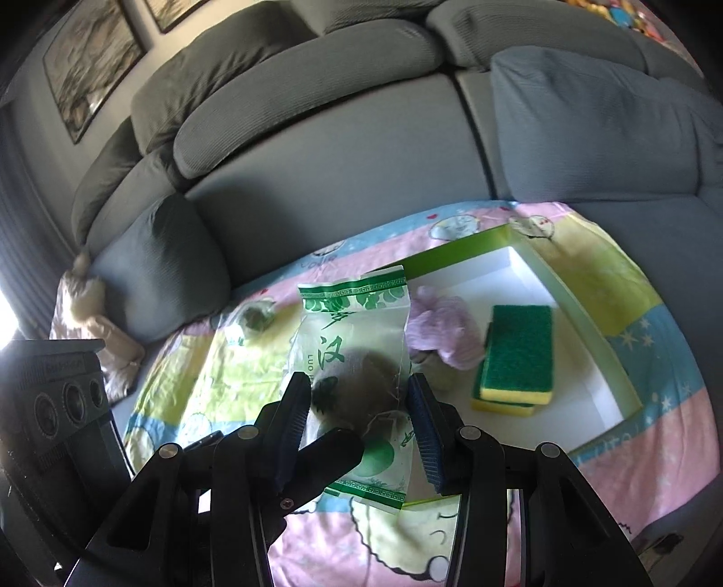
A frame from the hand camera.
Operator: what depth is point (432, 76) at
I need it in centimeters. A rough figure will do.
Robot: 45 cm
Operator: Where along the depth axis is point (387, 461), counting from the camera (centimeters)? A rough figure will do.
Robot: 11 cm
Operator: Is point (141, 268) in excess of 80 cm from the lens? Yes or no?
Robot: no
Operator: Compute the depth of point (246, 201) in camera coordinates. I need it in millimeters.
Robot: 644 mm
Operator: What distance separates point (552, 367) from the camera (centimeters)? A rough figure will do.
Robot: 18 cm
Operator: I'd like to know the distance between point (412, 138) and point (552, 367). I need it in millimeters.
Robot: 555 mm
